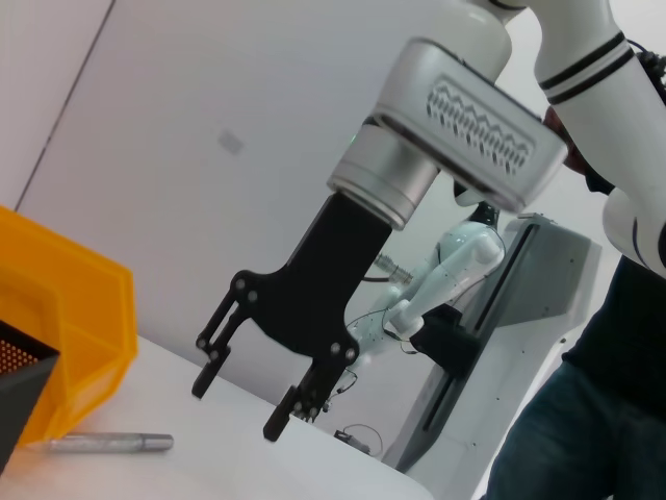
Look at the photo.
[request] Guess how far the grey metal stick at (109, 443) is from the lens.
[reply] Roughly 473 mm
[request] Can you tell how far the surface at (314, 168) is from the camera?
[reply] Roughly 789 mm
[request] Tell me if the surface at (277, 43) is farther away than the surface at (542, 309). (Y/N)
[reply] N
